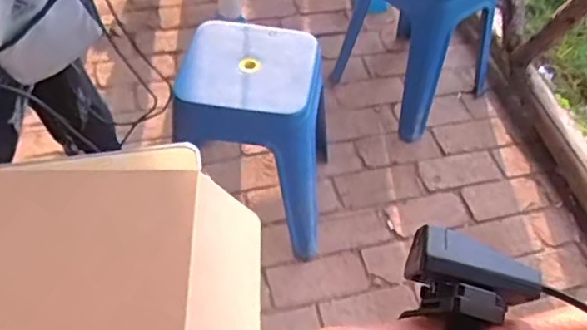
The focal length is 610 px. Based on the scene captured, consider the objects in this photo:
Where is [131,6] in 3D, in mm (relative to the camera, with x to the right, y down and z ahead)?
(-555, -551, 2194)

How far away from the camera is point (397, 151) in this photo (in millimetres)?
1854

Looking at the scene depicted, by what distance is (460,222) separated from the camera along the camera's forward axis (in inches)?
67.23

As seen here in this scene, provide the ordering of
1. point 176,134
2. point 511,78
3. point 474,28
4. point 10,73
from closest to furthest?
point 10,73 < point 176,134 < point 511,78 < point 474,28

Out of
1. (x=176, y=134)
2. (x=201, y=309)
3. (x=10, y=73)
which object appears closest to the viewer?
(x=201, y=309)

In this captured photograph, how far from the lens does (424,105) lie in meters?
1.965

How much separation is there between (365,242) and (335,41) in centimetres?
80.6

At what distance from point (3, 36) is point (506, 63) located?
1.567 metres

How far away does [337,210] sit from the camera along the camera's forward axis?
1.685 metres

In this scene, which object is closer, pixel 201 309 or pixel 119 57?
pixel 201 309

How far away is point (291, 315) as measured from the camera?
148.2 cm

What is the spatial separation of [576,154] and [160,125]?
1.226 metres

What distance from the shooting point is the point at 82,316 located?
0.607 meters

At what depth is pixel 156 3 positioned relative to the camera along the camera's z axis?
2.214 meters

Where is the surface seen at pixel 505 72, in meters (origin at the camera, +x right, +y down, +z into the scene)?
(0.713, -0.310, 2.011)

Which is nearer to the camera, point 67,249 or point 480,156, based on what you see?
point 67,249

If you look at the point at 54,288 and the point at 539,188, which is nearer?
the point at 54,288

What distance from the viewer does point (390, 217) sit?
5.522 ft

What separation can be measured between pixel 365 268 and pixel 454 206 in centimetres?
34.2

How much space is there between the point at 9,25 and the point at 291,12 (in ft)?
4.921

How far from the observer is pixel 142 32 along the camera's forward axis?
2.227 meters

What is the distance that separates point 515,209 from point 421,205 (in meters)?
0.276

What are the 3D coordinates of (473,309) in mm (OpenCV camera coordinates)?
(95, 76, 314)
